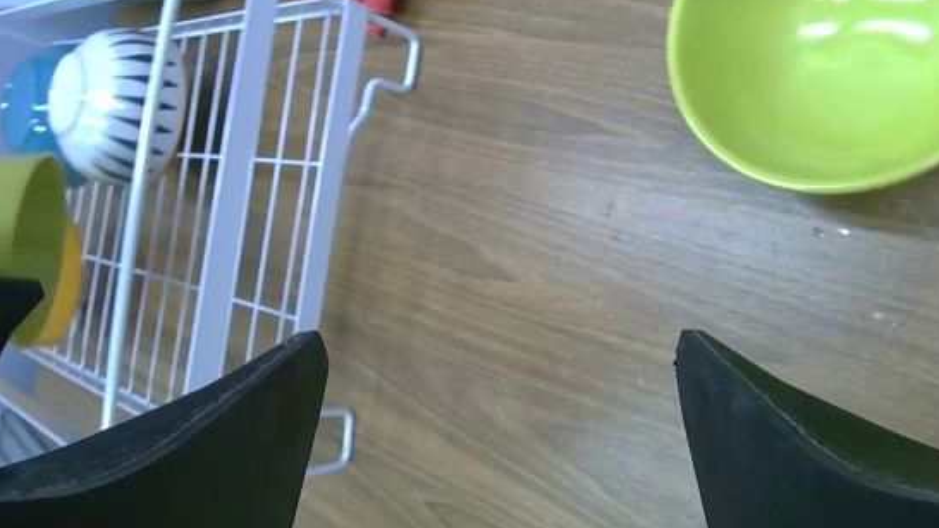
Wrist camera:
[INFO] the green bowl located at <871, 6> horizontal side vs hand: right
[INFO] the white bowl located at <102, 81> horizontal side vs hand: left
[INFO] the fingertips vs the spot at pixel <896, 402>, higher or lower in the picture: higher
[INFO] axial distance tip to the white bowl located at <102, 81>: 28 cm
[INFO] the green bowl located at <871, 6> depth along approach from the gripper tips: 12 cm
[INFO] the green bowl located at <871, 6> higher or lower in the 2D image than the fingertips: higher
